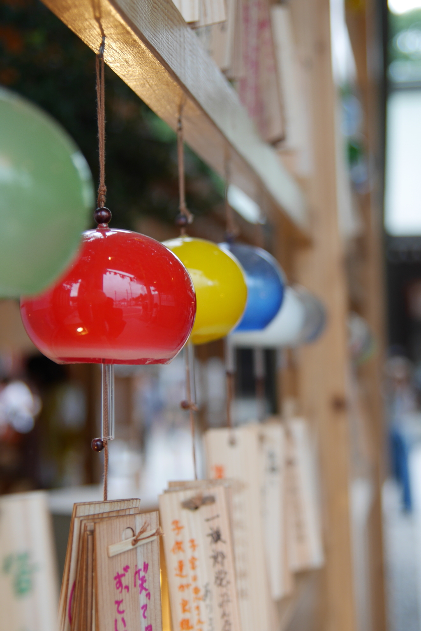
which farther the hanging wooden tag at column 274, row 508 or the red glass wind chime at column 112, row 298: the hanging wooden tag
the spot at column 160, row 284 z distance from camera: 0.42 m
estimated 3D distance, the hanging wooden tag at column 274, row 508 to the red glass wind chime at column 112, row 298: 0.36 m
